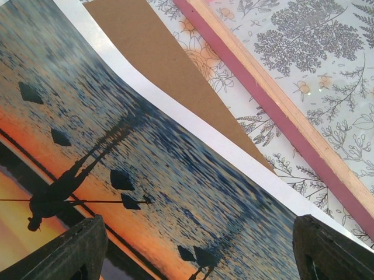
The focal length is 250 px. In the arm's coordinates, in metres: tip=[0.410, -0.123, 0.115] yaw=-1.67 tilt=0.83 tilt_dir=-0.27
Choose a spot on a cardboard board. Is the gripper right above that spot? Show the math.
Cardboard board: at (167, 64)
Going straight down, the gripper lands at: (175, 235)
Offset right in the picture ≈ -0.010 m
Offset up in the picture ≈ 0.151 m
Picture right, in the arm's axes = (cos(yaw), sin(yaw)) = (cos(-1.67), sin(-1.67)) = (-0.099, -0.995)
Picture up, in the arm's axes = (-sin(yaw), cos(yaw)) = (0.995, -0.099)
Move = offset right × picture right + offset up × picture up = -0.010 × (-0.099, -0.995) + 0.151 × (0.995, -0.099) = (0.151, -0.005) m
New position = tip + move = (0.410, -0.123) + (0.151, -0.005) = (0.561, -0.128) m
Distance to move = √(0.151² + (-0.005)²) = 0.151 m
Lined up (within 0.02 m)? 0.151 ≥ 0.02, so no
